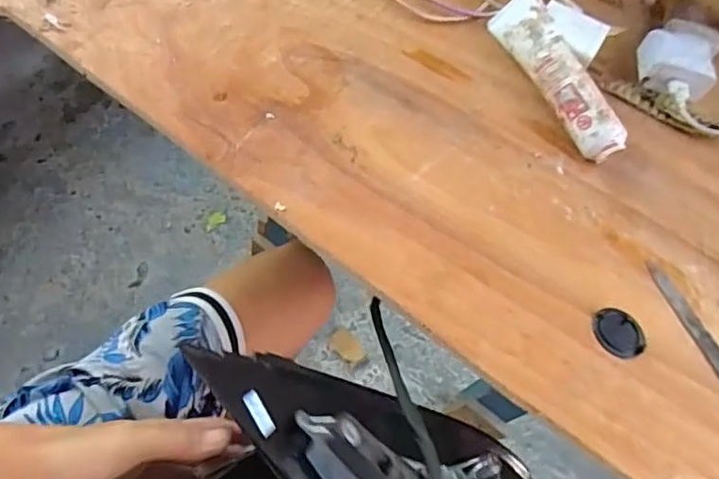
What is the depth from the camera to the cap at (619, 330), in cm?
33.9
